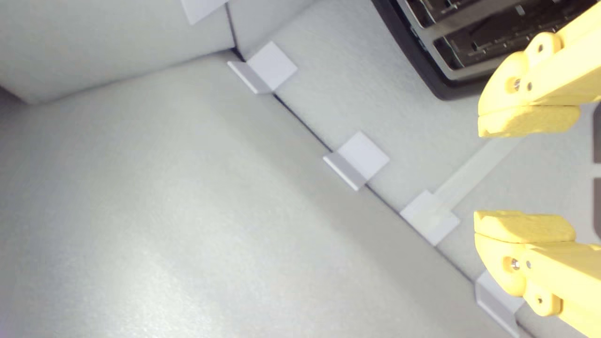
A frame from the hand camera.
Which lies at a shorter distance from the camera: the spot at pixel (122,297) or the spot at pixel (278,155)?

The spot at pixel (122,297) is nearer the lens.

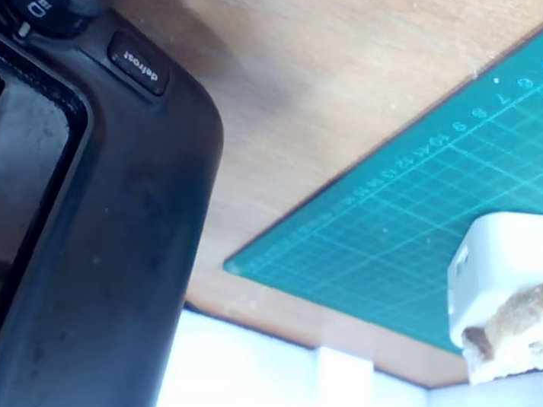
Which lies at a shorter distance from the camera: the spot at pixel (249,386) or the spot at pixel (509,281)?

The spot at pixel (509,281) is nearer the lens.

